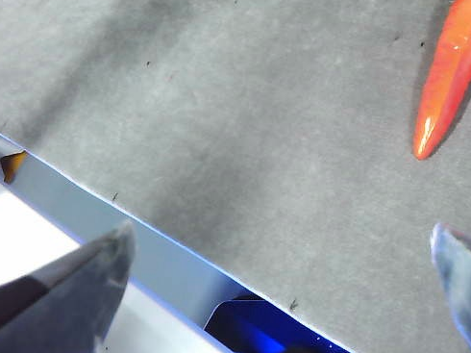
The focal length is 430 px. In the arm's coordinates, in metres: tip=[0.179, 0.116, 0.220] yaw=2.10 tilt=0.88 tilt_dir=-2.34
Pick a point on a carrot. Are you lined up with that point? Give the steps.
Carrot: pixel (453, 58)
Spot straight below the gripper: (374, 314)
Offset right in the image: about 0.080 m
Offset up in the image: about 0.182 m
Image right, in the arm's axes = (cos(yaw), sin(yaw)) = (cos(2.10), sin(2.10)) = (-0.505, 0.863)
Image up, in the arm's axes = (-sin(yaw), cos(yaw)) = (-0.863, -0.505)
Move = offset right * image right + offset up * image up = 0.080 * (-0.505, 0.863) + 0.182 * (-0.863, -0.505) = (-0.197, -0.023) m
Target = tip + move = (0.179, 0.116) + (-0.197, -0.023) = (-0.018, 0.093) m
Length of the move = sqrt((-0.197)^2 + (-0.023)^2) = 0.198 m
Lined up (within 0.02 m)? 0.198 >= 0.02, so no
